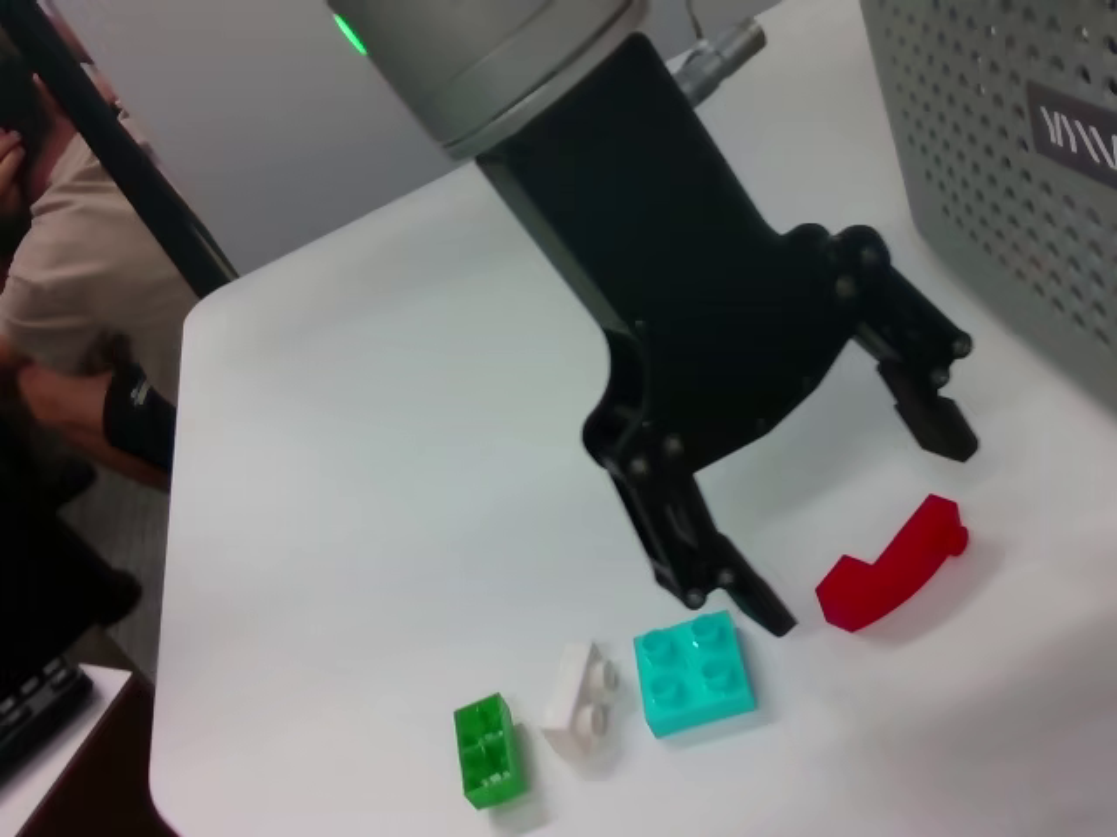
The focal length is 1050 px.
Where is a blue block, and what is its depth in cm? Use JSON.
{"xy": [688, 663], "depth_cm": 31.9}
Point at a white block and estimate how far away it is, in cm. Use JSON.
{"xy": [576, 719], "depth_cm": 31.4}
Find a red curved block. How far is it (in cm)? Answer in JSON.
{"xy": [859, 592], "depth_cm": 31.0}
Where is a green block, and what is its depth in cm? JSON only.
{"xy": [494, 780], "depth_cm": 31.1}
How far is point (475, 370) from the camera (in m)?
0.50
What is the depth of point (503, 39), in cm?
19.1
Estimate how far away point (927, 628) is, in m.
0.31
